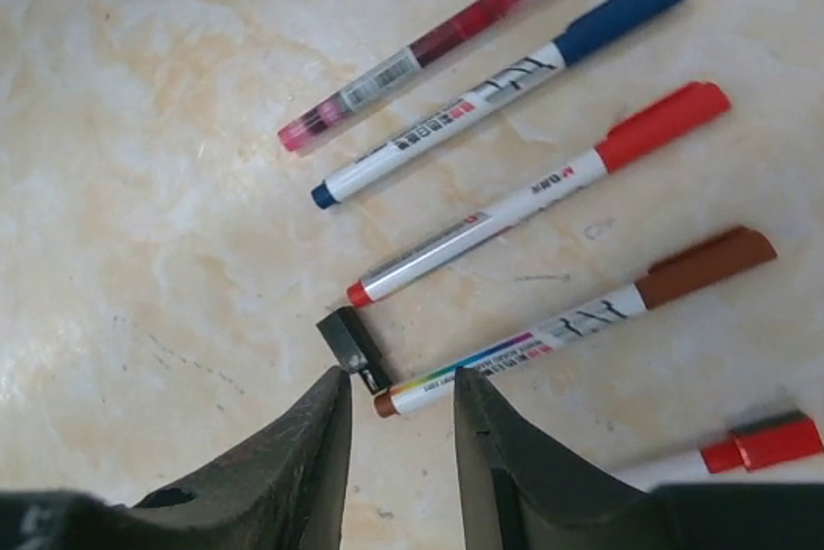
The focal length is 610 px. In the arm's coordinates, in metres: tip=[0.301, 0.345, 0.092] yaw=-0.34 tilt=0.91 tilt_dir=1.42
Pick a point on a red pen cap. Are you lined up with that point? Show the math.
Red pen cap: pixel (695, 103)
Spot straight below the gripper: (456, 350)
Gap right in the picture ≈ 0.079 m
Gap up in the picture ≈ 0.081 m
Picture right, in the arm's axes = (cos(yaw), sin(yaw)) = (cos(-0.34), sin(-0.34)) = (0.943, -0.333)
Picture up, in the arm's axes = (-sin(yaw), cos(yaw)) = (0.333, 0.943)
Move = gap right · picture right + gap up · picture up = 0.079 · (0.943, -0.333) + 0.081 · (0.333, 0.943) = (0.101, 0.050) m
Target = tip + move = (0.301, 0.345) + (0.101, 0.050) = (0.402, 0.395) m
Length of the move = √(0.101² + 0.050²) = 0.113 m
Lined up (within 0.02 m)? 0.113 ≥ 0.02, so no
